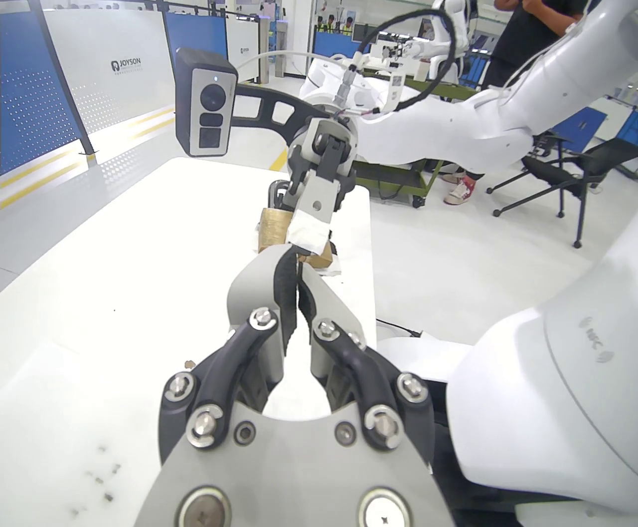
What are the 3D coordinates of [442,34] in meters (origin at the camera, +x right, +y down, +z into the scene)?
(1.061, -1.749, 1.651)

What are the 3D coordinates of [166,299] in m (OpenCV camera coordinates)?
(-0.208, 0.051, 0.361)

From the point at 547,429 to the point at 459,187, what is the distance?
7.611 ft

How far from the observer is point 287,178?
2.204ft

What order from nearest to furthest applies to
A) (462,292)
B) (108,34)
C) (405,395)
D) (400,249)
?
1. (405,395)
2. (462,292)
3. (400,249)
4. (108,34)

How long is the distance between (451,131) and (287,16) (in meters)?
5.712

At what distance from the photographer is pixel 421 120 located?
30.0 centimetres

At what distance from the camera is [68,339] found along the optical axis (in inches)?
11.70

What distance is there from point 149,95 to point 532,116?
338.0 centimetres

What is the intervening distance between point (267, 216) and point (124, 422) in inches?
11.03

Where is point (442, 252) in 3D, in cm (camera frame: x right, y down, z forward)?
(91.1, -8.8, 152.1)

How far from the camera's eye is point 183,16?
8.351 feet

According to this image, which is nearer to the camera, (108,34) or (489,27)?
(108,34)

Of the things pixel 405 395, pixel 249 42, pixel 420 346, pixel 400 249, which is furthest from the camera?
pixel 249 42

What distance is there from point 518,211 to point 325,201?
273.5 centimetres

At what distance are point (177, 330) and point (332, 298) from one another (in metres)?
0.302

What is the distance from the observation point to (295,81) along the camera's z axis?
4.651 meters

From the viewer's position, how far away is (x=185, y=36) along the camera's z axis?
2.672m

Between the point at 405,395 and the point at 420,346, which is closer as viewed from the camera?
the point at 405,395

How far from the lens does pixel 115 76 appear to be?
2.050m

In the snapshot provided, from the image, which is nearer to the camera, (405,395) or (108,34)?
(405,395)

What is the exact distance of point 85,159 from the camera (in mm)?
1961

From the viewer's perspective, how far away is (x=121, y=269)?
39.0 cm
